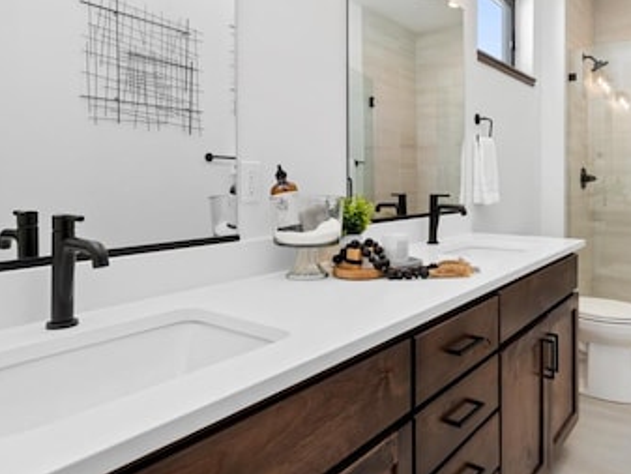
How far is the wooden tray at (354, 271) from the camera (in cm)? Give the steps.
Endpoints: (331, 271), (384, 274)
Physical span ≈ 13.6 cm
Span in the image = sqrt((384 - 331)^2 + (274 - 271)^2) = 53 px
Focal length ≈ 520 px
Distance = focal length * physical span / span in the image = 520 * 13.6 / 53 = 133.4 cm
